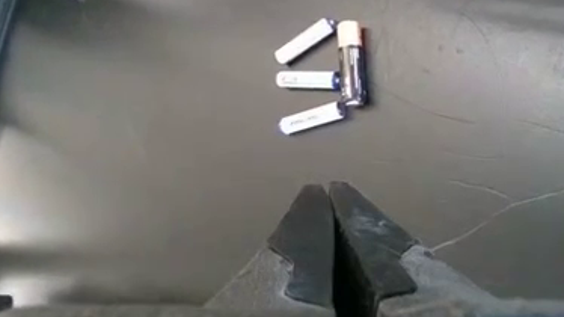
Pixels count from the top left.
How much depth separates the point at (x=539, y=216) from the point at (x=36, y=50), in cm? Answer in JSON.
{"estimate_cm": 29.7}

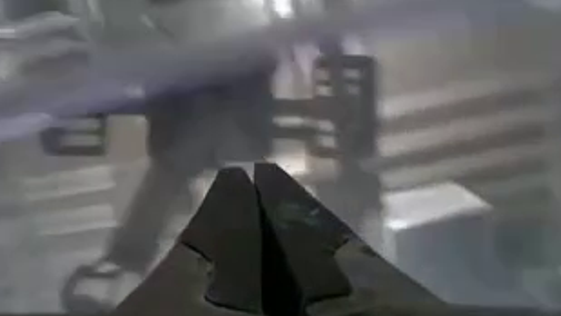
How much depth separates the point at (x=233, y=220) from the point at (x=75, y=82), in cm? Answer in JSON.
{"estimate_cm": 8.0}

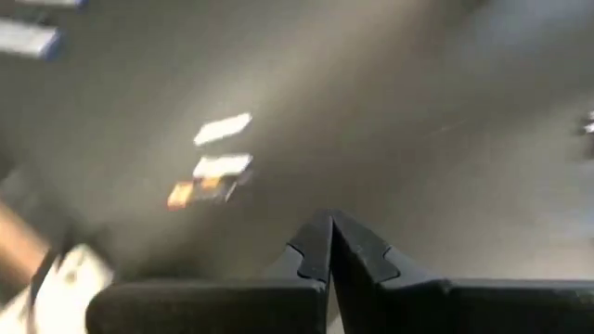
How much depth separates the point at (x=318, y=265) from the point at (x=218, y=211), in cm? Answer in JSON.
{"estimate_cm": 20.9}

